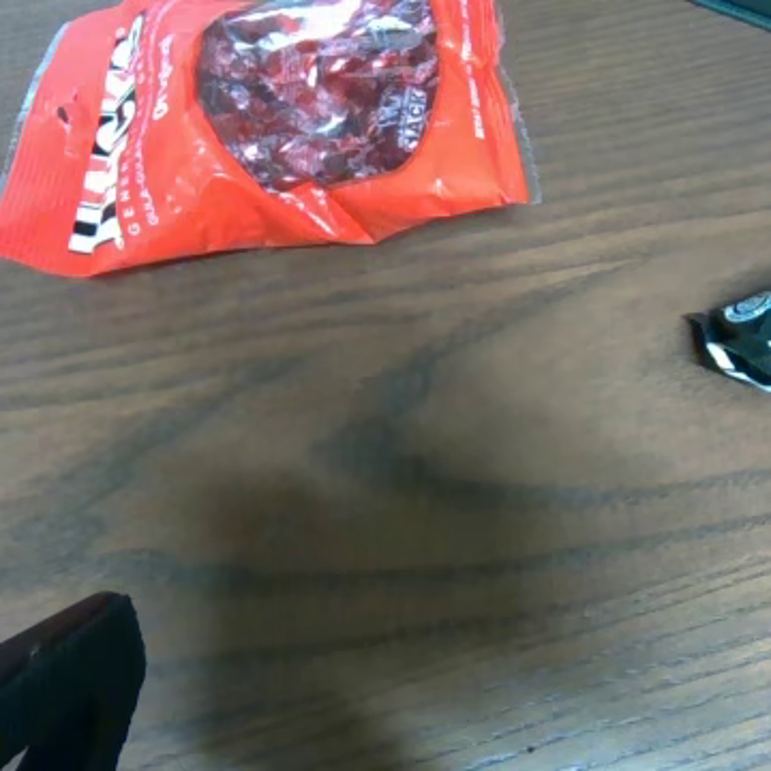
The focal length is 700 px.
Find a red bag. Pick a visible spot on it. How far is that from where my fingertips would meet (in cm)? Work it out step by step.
Where the fingertips would meet: pixel (446, 632), depth ≈ 9.5 cm
Red bag: pixel (238, 125), depth ≈ 20.2 cm
Ahead = object depth − fingertip depth = 20.2 − 9.5 = 10.7 cm
Right of the fingertips ≈ -6.2 cm
Down from the fingertips ≈ -11.0 cm
Total distance = √(ahead² + right² + down²) = √(10.7² + (-6.2)² + (-11.0)²) = 16.6 cm
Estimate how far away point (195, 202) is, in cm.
20.2
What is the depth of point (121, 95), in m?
0.226
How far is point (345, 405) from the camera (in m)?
0.209
